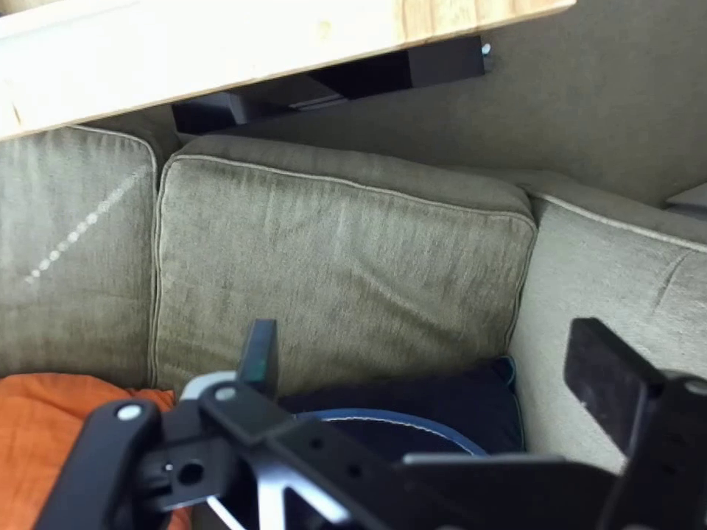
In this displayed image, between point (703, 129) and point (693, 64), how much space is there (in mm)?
126

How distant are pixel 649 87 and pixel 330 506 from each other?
1.233 meters

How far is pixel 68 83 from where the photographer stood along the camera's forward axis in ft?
1.680

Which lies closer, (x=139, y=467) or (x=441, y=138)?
(x=139, y=467)

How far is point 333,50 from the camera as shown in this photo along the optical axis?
1.604 feet

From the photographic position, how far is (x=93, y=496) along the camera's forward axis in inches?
3.25

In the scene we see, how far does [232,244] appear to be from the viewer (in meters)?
0.802

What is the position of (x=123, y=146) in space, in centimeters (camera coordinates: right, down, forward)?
(-34.8, -18.0, 80.0)

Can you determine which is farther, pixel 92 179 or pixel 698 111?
pixel 698 111

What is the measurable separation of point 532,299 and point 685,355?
234mm

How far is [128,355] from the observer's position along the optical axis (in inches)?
34.70

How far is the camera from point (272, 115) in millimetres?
1097

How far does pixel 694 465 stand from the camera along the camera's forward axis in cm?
8.8

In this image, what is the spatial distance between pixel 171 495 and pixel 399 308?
69.0 cm

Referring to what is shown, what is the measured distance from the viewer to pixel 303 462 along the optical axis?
8.6 centimetres

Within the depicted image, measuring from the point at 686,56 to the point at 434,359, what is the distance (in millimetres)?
795

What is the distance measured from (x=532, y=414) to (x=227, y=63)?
0.555m

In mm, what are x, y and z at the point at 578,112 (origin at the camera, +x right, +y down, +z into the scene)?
(452, -309, 1121)

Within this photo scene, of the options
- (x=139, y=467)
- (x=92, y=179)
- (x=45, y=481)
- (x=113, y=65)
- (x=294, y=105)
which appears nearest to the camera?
(x=139, y=467)

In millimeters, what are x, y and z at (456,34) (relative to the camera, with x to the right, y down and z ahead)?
(91, -204, 486)

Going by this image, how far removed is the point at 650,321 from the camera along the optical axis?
55.5cm

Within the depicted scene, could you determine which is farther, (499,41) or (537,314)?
(499,41)

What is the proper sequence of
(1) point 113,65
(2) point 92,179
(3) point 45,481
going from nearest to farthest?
(1) point 113,65, (3) point 45,481, (2) point 92,179
